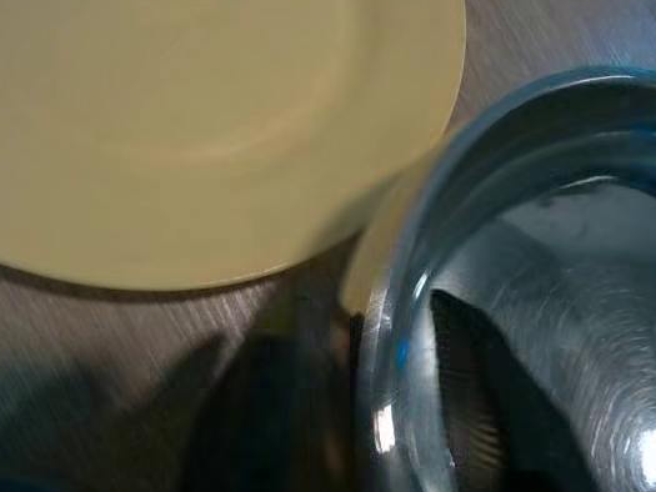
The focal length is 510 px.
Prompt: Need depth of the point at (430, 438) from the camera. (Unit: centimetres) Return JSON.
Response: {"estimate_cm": 10.4}

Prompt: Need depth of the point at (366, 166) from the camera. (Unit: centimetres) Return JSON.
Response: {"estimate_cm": 14.7}

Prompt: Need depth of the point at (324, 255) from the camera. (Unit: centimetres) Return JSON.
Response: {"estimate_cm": 12.4}

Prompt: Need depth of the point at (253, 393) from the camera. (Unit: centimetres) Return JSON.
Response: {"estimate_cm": 7.4}

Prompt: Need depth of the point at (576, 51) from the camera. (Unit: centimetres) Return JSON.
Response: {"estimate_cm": 19.0}

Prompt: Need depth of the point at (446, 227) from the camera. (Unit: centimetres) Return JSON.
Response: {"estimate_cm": 12.4}

